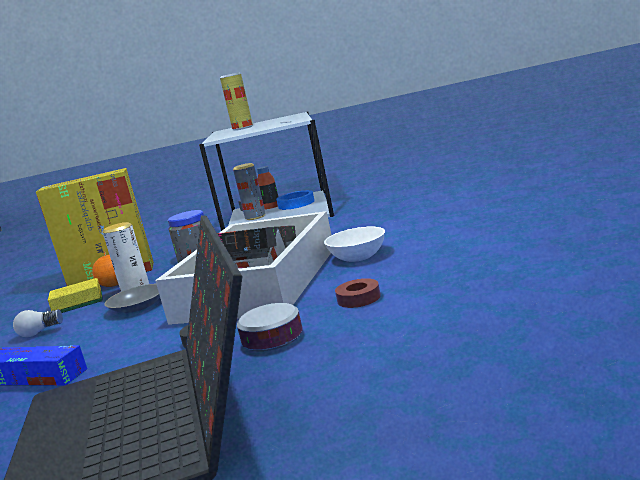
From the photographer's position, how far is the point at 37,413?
76.0 cm

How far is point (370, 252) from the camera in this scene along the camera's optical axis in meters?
1.09

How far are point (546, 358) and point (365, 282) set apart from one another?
1.083 ft

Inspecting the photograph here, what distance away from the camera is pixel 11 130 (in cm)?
435.4

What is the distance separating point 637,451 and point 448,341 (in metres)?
0.27

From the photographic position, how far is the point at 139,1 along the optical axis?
425.2cm

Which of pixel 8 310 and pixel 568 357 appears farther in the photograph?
pixel 8 310

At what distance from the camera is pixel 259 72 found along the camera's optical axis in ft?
14.62

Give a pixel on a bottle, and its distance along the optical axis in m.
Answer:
[267, 188], 1.637 m

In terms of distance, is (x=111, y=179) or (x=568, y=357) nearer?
(x=568, y=357)

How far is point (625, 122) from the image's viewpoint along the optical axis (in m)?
1.83

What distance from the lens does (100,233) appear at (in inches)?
50.84

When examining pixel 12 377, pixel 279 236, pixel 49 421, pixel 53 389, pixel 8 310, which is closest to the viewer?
pixel 49 421

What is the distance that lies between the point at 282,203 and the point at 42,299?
603 millimetres

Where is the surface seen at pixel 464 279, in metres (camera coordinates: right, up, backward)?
(0.211, -0.058, -0.923)

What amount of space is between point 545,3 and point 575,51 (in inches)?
16.69

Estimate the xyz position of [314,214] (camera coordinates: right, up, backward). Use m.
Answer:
(-0.010, 0.048, -1.186)

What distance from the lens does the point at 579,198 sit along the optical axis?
1196mm
